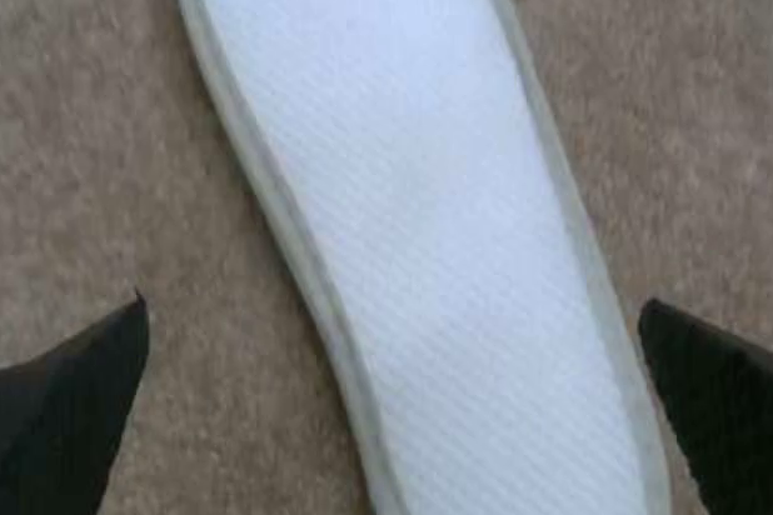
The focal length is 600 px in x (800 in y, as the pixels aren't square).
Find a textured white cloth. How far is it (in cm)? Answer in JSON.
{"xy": [348, 14], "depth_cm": 18.9}
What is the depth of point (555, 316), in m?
0.167
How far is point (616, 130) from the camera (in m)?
0.214
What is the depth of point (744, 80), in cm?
23.0
